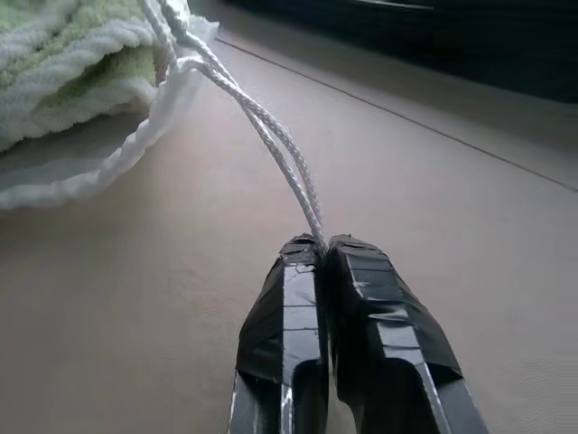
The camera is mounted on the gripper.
Query: Check whether the distance from the camera to the towel seen at (62, 55) exceeds 24cm. Write 1 for yes and 0 for no.
Result: 0
Query: camera to the surface at (172, 262) distance pls
Report lengths in centimeters.
Result: roughly 12.1cm
Query: distance from camera to the surface at (157, 329), in centimeters?
Result: roughly 10.7cm
Query: From where this photo was taken, how far away is the surface at (427, 320), in centimeters?
Result: roughly 6.4cm
